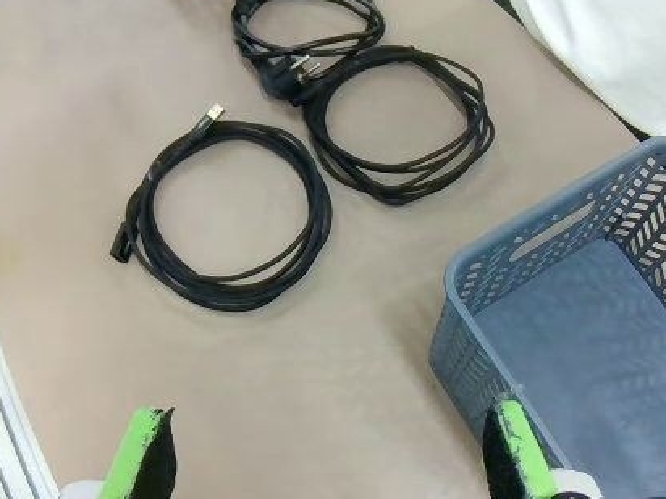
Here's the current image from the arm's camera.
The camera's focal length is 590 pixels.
* **point (x=472, y=2) depth value:** 61 cm
* **estimated 3D distance, point (x=63, y=141) to point (x=537, y=199):** 44 cm
* **depth at point (x=537, y=199):** 49 cm
* **point (x=154, y=234) distance from point (x=91, y=351):** 11 cm
* **nearer item, point (x=60, y=251) vs point (x=652, y=162):** point (x=652, y=162)
* **d(point (x=652, y=162), point (x=60, y=251)):** 47 cm
* **camera proximity point (x=63, y=141) vs point (x=91, y=351):** point (x=91, y=351)
* **point (x=154, y=234) depth estimate:** 45 cm
